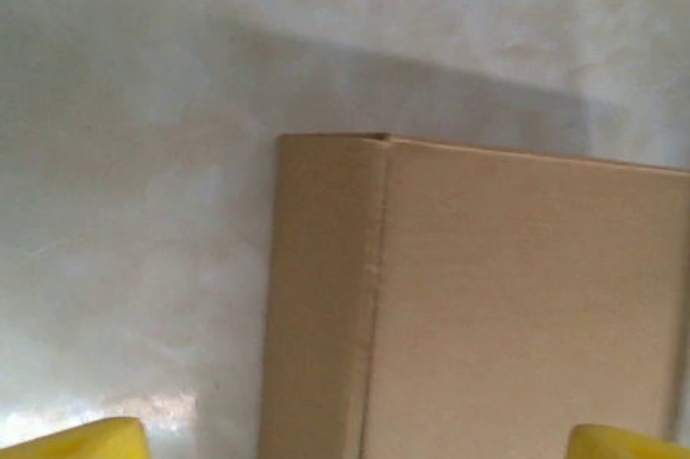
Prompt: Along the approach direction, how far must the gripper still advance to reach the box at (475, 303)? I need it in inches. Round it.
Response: Roughly 3 in

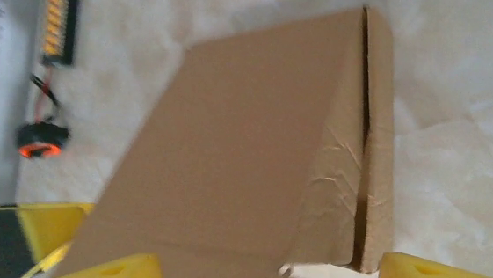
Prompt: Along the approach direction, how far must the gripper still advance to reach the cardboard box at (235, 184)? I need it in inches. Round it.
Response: Roughly 3 in

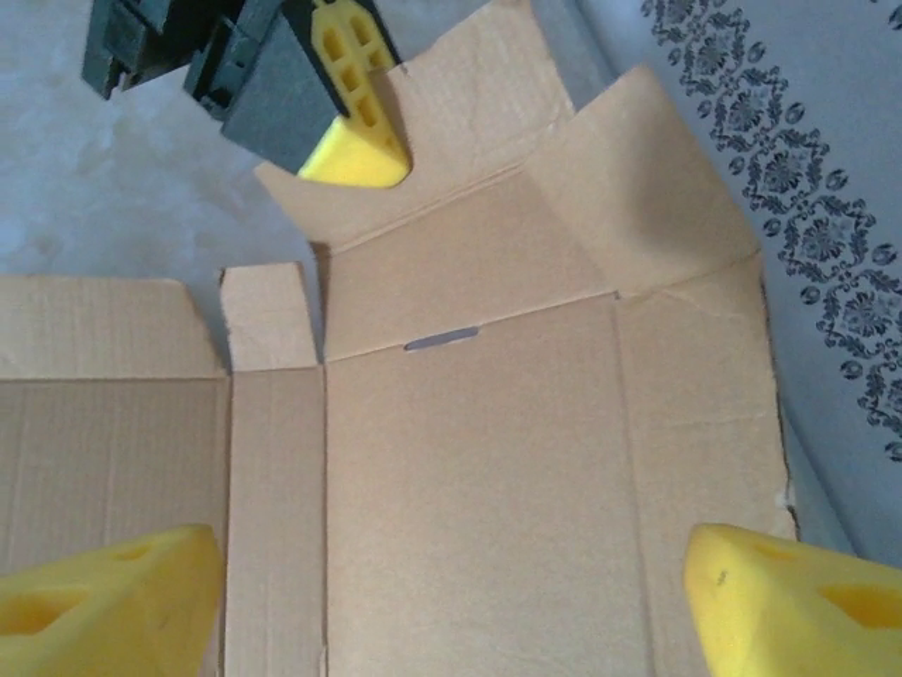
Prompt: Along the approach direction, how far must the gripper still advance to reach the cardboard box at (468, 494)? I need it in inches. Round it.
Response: Roughly 4 in

